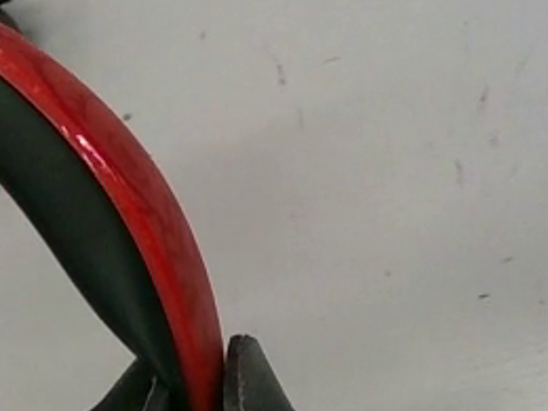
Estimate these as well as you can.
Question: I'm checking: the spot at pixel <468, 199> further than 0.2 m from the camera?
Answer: yes

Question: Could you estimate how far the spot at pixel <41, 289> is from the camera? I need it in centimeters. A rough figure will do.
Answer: 54 cm

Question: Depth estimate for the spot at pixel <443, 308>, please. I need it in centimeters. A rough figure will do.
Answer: 42 cm

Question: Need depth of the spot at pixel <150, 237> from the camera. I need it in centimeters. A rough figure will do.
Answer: 11 cm

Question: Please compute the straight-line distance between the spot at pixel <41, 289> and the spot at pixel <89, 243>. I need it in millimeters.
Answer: 446 mm

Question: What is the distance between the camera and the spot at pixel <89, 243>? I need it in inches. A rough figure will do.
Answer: 4 in

